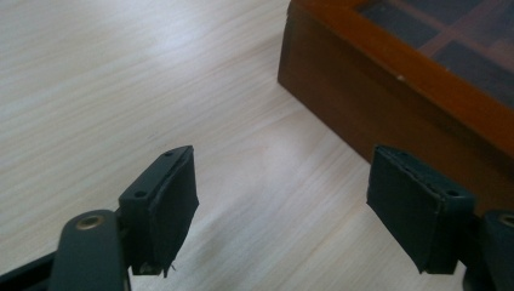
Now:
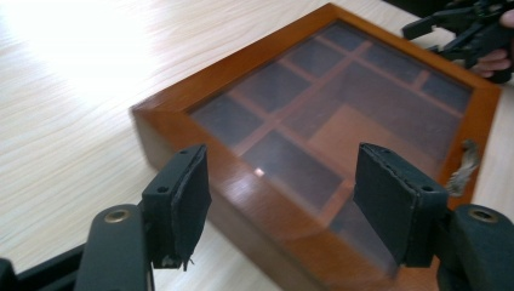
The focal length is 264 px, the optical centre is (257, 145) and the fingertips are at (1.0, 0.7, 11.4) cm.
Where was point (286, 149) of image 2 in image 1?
[471, 57]
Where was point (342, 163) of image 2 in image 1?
out of view
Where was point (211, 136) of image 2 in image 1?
[391, 36]
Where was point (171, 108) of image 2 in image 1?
[336, 5]
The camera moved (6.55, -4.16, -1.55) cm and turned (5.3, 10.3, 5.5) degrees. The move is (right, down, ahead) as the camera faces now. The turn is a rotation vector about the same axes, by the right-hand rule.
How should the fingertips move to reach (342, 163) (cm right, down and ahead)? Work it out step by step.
In image 1: out of view, so can't triangulate
Depth ≈ 17.7 cm
Right of the camera = (x - centre x) · depth / focal length = (342 - 257) · 17.7 / 264 = 5.7 cm
Down from the camera = (y - centre y) · depth / focal length = (163 - 145) · 17.7 / 264 = 1.2 cm
Offset = (right, down, depth) - fingertips = (5.7, 1.2, 17.7) - (1.0, 0.7, 11.4) = (4.7, 0.5, 6.3) cm
Would closing now pinch that exact spot? no
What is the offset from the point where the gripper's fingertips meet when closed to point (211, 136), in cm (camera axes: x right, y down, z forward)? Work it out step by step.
In image 1: (391, 36)
Lens distortion: small
Corrected for the turn = (391, 36) rotated by (-5.3, -10.3, -5.5) degrees = (324, 61)
Shift in x = 324 - 211 = 113 px
Pixels from centre = 324 - 257 = 67 px
Depth = (focal length · move right - pixels from centre · move ahead) / shift = (264 · 6.55 - 67 · (-1.55)) / 113 = (1729.2 - (-103.85)) / 113 = 1833.05 / 113 = 16.2 cm
Right of the camera = (x - centre x) · depth / focal length = (211 - 257) · 16.2 / 264 = -2.8 cm
Down from the camera = (y - centre y) · depth / focal length = (136 - 145) · 16.2 / 264 = -0.6 cm
Offset = (right, down, depth) - fingertips = (-2.8, -0.6, 16.2) - (1.0, 0.7, 11.4) = (-3.8, -1.3, 4.8) cm
Would closing now pinch that exact spot? no
